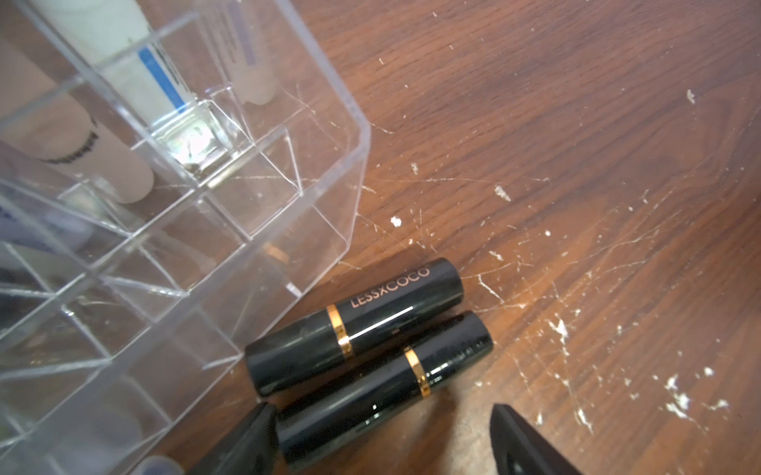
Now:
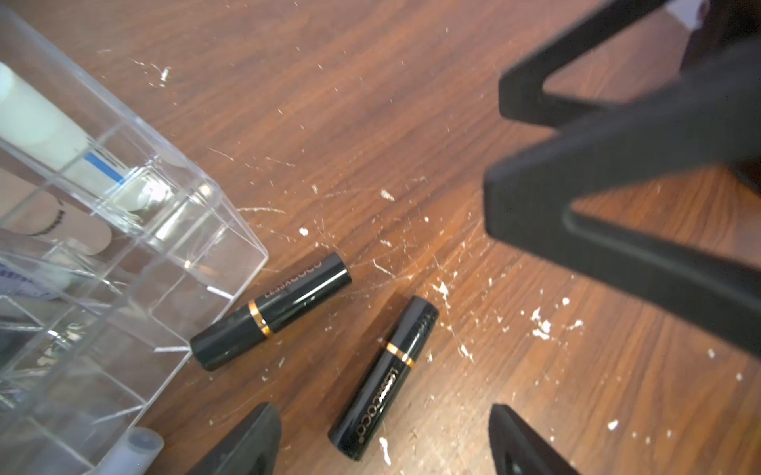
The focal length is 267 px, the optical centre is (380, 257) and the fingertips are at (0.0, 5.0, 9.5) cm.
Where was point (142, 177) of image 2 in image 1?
[197, 113]
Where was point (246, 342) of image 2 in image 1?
[317, 362]
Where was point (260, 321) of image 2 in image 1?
[342, 337]
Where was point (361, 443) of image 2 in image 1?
out of view
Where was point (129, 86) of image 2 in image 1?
out of view
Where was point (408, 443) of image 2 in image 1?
out of view
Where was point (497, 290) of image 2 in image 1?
[627, 343]
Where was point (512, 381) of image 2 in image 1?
[638, 469]
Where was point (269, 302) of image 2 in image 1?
[358, 312]
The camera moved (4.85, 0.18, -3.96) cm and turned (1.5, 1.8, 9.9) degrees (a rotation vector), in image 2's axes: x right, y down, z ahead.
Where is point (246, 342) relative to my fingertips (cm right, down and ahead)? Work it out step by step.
Match in image 1: (317, 362)
Lens distortion: small
With the camera's turn undone = (317, 362) rotated by (-1.5, -1.8, -9.9) degrees = (327, 381)
Parallax in x = 327 - 246 = 81 px
Pixels from centre = 327 - 380 = -53 px
Depth = (focal length * move right - pixels from centre * move ahead) / parallax = (267 * 4.85 - (-53) * (-3.96)) / 81 = (1294.95 - 209.88) / 81 = 1085.07 / 81 = 13.4 cm
Right of the camera ≈ -6.8 cm
Down from the camera ≈ 3.9 cm
Offset = (right, down, depth) - fingertips = (-6.8, 3.9, 13.4) - (0.0, 5.0, 9.5) = (-6.8, -1.1, 3.9) cm
Between the fingers? no
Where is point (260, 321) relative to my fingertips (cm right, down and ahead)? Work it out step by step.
Match in image 1: (342, 337)
Lens distortion: small
With the camera's turn undone = (342, 337) rotated by (-1.5, -1.8, -9.9) degrees = (348, 351)
Parallax in x = 348 - 260 = 88 px
Pixels from centre = 348 - 380 = -32 px
Depth = (focal length * move right - pixels from centre * move ahead) / parallax = (267 * 4.85 - (-32) * (-3.96)) / 88 = (1294.95 - 126.72) / 88 = 1168.23 / 88 = 13.3 cm
Right of the camera ≈ -5.9 cm
Down from the camera ≈ 2.9 cm
Offset = (right, down, depth) - fingertips = (-5.9, 2.9, 13.3) - (0.0, 5.0, 9.5) = (-5.9, -2.1, 3.8) cm
Between the fingers? no
